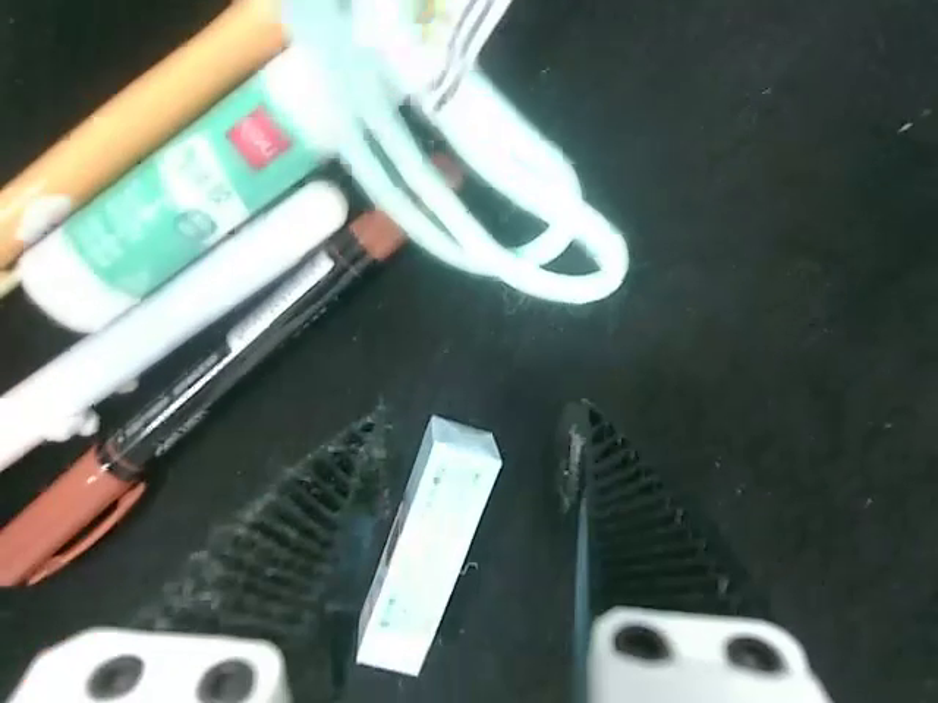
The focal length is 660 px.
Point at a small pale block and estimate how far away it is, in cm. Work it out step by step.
Position in the image: (430, 542)
Edge pixels: (384, 670), (471, 426)
Apparent span = sqrt((471 - 384)**2 + (670 - 426)**2) = 259 px
True span ~ 6.1 cm
Distance = focal length * true span / apparent span = 660 * 6.1 / 259 = 15.5 cm
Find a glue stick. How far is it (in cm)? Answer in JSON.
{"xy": [161, 205], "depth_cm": 12.5}
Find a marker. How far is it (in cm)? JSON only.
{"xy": [176, 315], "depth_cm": 13.6}
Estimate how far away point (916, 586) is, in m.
0.171
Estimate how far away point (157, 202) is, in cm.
12.5
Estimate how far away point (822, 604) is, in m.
0.172
